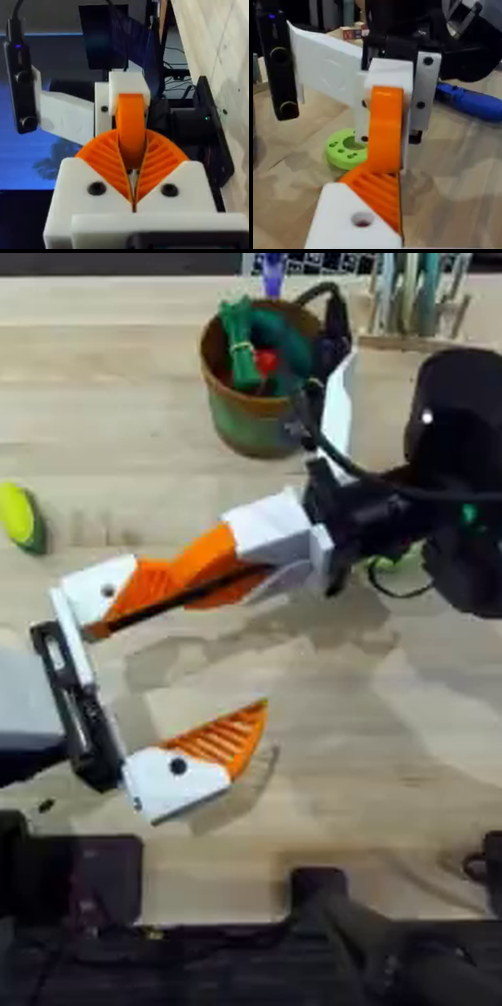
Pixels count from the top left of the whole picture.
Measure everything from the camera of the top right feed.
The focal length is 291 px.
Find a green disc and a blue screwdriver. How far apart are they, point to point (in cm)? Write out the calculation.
Green disc: pixel (347, 148), depth: about 44.9 cm
Blue screwdriver: pixel (475, 99), depth: about 55.8 cm
Difference in the image plane: about 24.4 cm
Depth difference = 55.8 - 44.9 = 10.9 cm
Straight-line distance = sqrt(difference in the image plane^2 + depth difference^2) = sqrt(24.4^2 + 10.9^2) = 26.7 cm
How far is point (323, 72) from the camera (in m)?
0.29
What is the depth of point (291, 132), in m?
0.48
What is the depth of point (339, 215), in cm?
14.7
